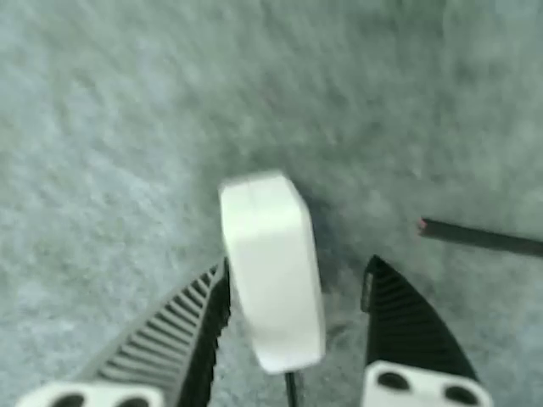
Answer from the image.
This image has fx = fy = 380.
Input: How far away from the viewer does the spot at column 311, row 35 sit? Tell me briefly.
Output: Looks like 0.103 meters.
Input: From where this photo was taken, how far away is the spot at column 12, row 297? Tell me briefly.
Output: Its depth is about 0.124 meters.
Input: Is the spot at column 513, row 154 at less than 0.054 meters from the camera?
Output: No.
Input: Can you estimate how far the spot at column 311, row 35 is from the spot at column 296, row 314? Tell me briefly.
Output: About 0.076 meters.
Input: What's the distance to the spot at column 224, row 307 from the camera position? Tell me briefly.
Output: The camera is 0.113 meters from the spot at column 224, row 307.
